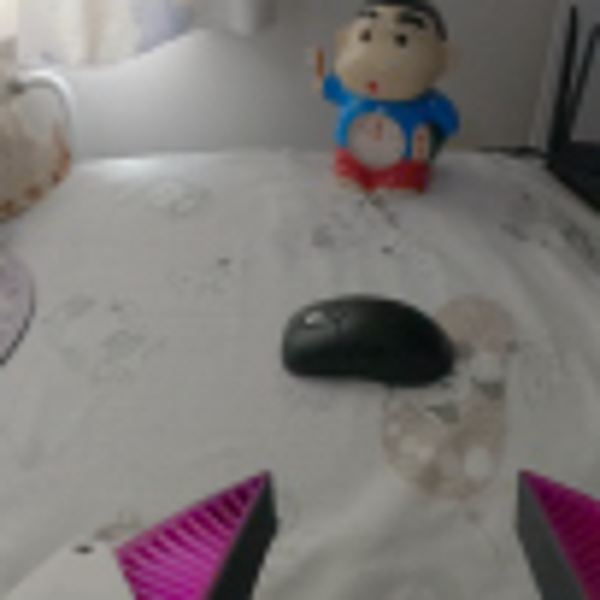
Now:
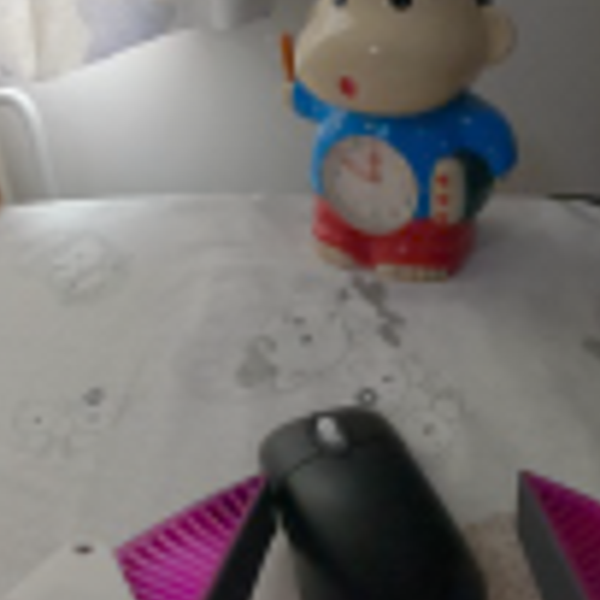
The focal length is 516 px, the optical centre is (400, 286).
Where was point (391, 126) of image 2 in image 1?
[390, 107]
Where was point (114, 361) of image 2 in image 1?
[230, 244]
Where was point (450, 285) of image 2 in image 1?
[421, 197]
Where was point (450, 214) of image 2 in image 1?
[422, 157]
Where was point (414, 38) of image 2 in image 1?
[408, 61]
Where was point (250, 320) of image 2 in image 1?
[309, 218]
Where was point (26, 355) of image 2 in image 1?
[159, 248]
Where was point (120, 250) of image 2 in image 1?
[200, 186]
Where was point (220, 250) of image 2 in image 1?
[274, 183]
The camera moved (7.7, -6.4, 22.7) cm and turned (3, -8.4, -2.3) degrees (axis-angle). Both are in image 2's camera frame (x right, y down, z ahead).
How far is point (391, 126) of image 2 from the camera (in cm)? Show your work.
Match in image 1: (390, 107)
Lens distortion: too large to triangulate
Depth ≈ 28.6 cm
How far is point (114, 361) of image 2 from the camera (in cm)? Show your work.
Match in image 1: (230, 244)
Lens distortion: too large to triangulate
Depth ≈ 26.7 cm
